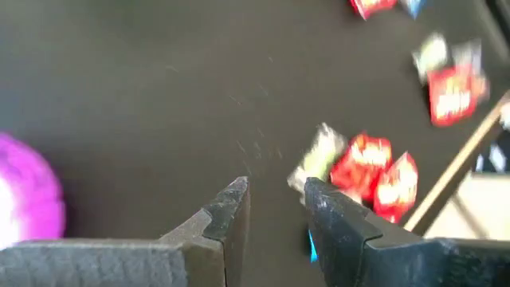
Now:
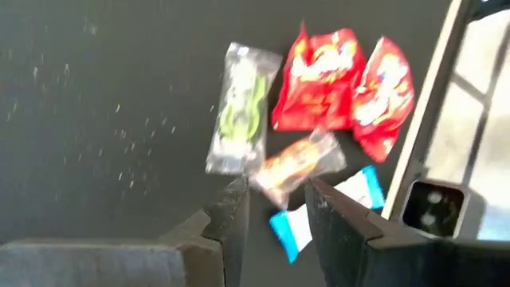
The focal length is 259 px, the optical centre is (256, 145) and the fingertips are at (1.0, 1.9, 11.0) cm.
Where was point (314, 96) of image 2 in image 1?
[358, 170]
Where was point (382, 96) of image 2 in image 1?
[397, 188]
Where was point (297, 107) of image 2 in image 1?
[347, 174]
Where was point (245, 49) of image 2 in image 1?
[330, 128]
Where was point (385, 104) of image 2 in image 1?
[397, 195]
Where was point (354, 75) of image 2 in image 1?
[384, 168]
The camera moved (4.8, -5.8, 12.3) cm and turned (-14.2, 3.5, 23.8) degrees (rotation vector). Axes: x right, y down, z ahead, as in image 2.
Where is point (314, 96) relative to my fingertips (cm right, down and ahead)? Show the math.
Match in image 1: (358, 170)
Lens distortion: small
Corrected for the turn = (358, 170) rotated by (14.2, -3.5, -23.8) degrees = (331, 67)
Shift in y = 67 - 96 = -29 px
Pixels from centre = 67 - 145 = -78 px
Depth = (focal length * move down - pixels from centre * move ahead) / shift = (259 * (-5.8) - (-78) * 12.3) / (-29) = (-1502.2 - (-959.4)) / (-29) = -542.8 / (-29) = 18.7 cm
Right of the camera = (x - centre x) * depth / focal length = (314 - 256) * 18.7 / 259 = 4.2 cm
Down from the camera = (y - centre y) * depth / focal length = (96 - 145) * 18.7 / 259 = -3.5 cm
Offset = (right, down, depth) - fingertips = (4.2, -3.5, 18.7) - (1.0, 1.9, 11.0) = (3.2, -5.4, 7.7) cm
Would the fingertips close on that exact spot? no
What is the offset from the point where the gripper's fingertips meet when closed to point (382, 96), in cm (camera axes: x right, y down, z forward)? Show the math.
Match in image 1: (397, 188)
Lens distortion: small
Corrected for the turn = (397, 188) rotated by (14.2, -3.5, -23.8) degrees = (372, 68)
Shift in y = 68 - 96 = -28 px
Pixels from centre = 68 - 145 = -77 px
Depth = (focal length * move down - pixels from centre * move ahead) / shift = (259 * (-5.8) - (-77) * 12.3) / (-28) = (-1502.2 - (-947.1)) / (-28) = -555.1 / (-28) = 19.8 cm
Right of the camera = (x - centre x) * depth / focal length = (382 - 256) * 19.8 / 259 = 9.6 cm
Down from the camera = (y - centre y) * depth / focal length = (96 - 145) * 19.8 / 259 = -3.7 cm
Offset = (right, down, depth) - fingertips = (9.6, -3.7, 19.8) - (1.0, 1.9, 11.0) = (8.6, -5.6, 8.8) cm
Would the fingertips close on that exact spot? no
